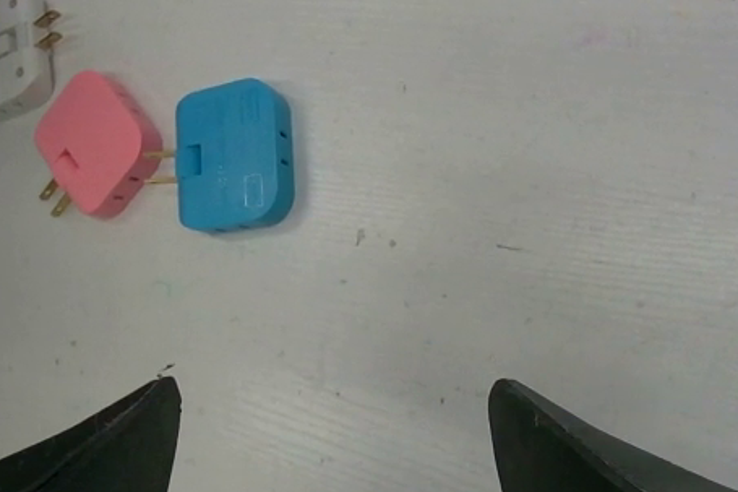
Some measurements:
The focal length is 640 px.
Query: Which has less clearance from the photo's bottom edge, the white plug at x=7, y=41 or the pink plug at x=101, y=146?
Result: The pink plug
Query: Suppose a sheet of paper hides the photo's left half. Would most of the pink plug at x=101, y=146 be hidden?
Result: Yes
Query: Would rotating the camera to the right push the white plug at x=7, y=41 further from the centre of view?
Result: Yes
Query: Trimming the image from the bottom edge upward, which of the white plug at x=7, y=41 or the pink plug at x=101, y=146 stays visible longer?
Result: The white plug
